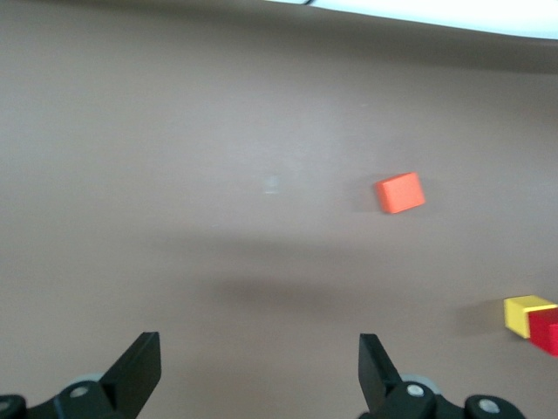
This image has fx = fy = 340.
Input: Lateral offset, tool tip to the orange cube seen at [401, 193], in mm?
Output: That's 187mm to the right.
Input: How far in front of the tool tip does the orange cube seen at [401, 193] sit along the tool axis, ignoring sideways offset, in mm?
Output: Looks like 341mm.
